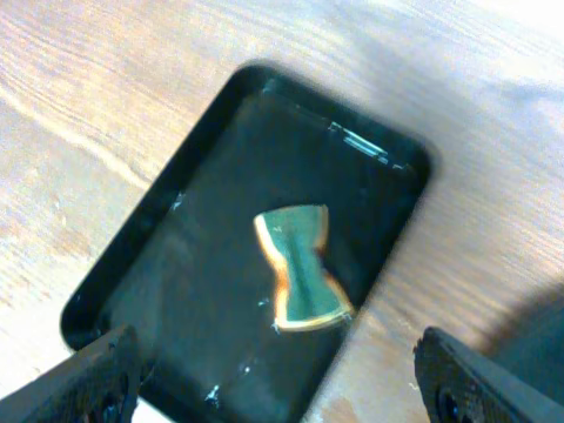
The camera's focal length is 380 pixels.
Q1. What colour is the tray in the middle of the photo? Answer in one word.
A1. Black

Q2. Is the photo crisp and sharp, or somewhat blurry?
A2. Somewhat blurry

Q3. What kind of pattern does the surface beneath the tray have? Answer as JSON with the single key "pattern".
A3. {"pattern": "wood grain"}

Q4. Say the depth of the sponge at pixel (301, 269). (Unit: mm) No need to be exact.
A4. 286 mm

